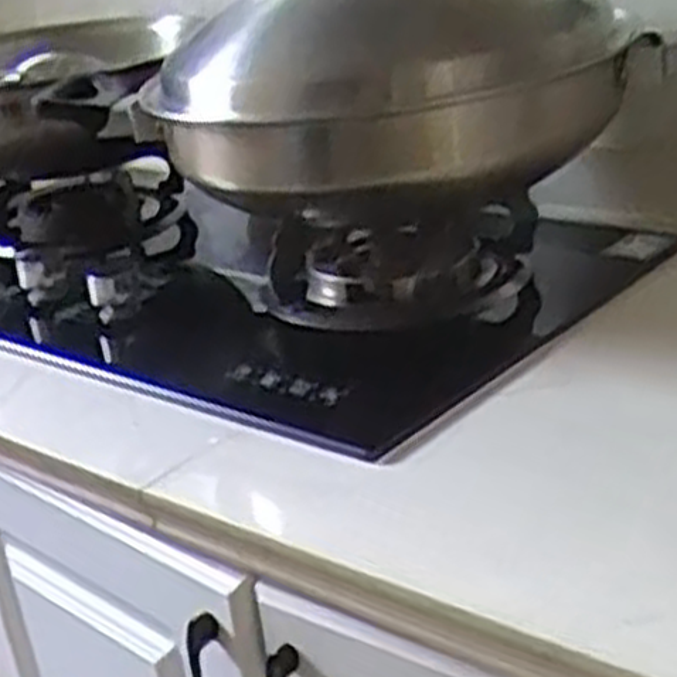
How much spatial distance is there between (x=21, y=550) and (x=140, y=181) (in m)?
0.47

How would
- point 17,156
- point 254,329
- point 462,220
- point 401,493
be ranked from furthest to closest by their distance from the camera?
point 254,329
point 17,156
point 462,220
point 401,493

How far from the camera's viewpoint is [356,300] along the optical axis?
84.2 cm

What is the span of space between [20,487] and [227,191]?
242mm

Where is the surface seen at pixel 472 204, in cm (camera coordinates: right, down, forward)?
(9.7, -9.7, 82.8)

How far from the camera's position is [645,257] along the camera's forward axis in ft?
2.93

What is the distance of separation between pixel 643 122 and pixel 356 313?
0.27 metres

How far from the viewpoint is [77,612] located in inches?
30.25

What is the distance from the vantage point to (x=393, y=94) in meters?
0.75

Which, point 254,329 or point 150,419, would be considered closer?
point 150,419

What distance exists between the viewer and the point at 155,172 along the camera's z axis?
1.14 meters

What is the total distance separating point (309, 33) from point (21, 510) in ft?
1.24

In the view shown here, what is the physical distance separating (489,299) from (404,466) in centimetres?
23.4

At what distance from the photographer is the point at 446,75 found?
0.72 m

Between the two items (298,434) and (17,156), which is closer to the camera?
(298,434)

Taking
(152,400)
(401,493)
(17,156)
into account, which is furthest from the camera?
(17,156)

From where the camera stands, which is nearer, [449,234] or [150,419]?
[150,419]

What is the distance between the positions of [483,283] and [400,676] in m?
0.37

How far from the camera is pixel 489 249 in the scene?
0.90m

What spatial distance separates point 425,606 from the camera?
20.10 inches

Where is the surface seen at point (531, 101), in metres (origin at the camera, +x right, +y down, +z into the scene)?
(0.127, -0.155, 0.755)

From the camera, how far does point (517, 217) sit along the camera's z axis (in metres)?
0.87

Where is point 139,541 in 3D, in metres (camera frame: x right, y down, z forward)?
(-0.120, 0.122, 0.669)
